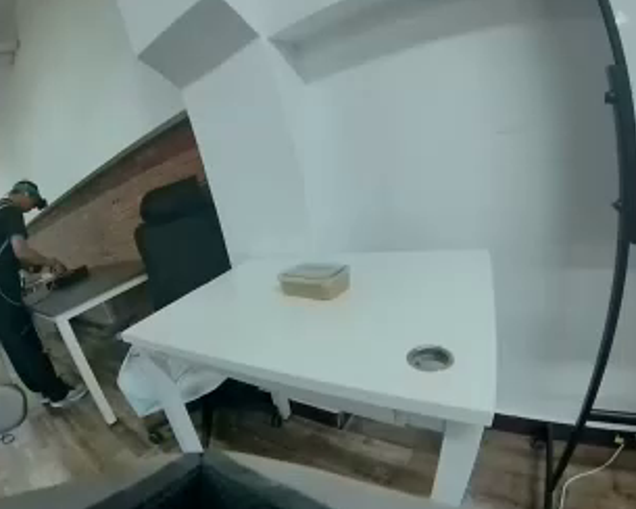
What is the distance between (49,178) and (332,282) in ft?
8.633

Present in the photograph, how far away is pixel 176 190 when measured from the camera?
54.54 inches

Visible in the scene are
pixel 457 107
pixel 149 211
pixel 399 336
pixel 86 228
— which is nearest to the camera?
pixel 399 336

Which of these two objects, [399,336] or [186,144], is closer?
[399,336]

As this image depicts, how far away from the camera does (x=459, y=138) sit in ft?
3.203

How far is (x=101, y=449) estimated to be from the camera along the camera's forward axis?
3.722ft

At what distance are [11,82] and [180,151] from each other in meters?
2.237

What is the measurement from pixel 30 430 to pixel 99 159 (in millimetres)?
1841

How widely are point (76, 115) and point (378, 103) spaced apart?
5.870 feet

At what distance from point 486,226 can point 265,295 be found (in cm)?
71.9

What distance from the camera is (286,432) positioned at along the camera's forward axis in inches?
49.44

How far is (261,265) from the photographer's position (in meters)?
1.086

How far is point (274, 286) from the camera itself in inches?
34.00

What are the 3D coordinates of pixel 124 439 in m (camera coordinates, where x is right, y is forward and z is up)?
(-0.934, 1.219, -0.951)

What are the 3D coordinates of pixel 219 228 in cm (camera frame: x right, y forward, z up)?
(-43.1, 138.5, 12.6)

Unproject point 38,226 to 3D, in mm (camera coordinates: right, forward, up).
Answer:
(-3165, 2729, 458)

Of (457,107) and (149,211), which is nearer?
(457,107)

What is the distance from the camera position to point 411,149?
104.7 centimetres

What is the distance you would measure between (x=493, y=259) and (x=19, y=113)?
3448 millimetres

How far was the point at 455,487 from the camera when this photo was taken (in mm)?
419

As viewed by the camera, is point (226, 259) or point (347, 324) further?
point (226, 259)

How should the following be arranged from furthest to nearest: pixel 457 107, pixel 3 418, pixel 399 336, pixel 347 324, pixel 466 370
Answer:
pixel 457 107 > pixel 347 324 > pixel 399 336 > pixel 466 370 > pixel 3 418

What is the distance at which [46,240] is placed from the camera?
9.009 feet
